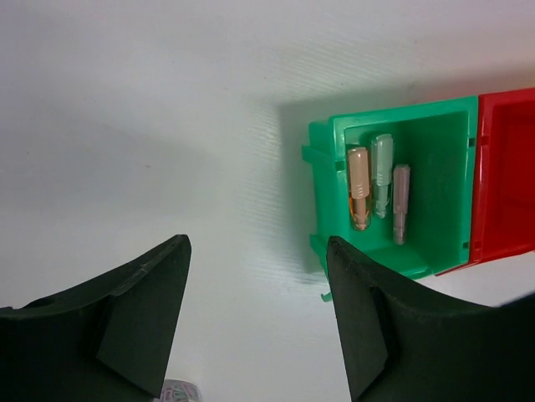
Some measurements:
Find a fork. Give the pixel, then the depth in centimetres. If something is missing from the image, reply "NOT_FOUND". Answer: NOT_FOUND
Tell me whether the tan stick at pixel (x=359, y=189) sits left of the fingers. If something is missing from the image, reply "NOT_FOUND". Answer: no
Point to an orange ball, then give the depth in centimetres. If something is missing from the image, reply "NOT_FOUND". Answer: NOT_FOUND
Tell me the sideways offset of the green bin at pixel (x=437, y=167) relative to the end effector. Use centimetres. If something is missing from the image, reply "NOT_FOUND". Answer: That's 15.0 centimetres to the right.
fingertips to the pale bluish stick at pixel (x=382, y=174) under 40 centimetres? If something is missing from the image, reply "NOT_FOUND". Answer: yes
Give the pixel coordinates of the pinkish-grey stick. If something is missing from the image, reply "NOT_FOUND". Answer: (x=400, y=204)
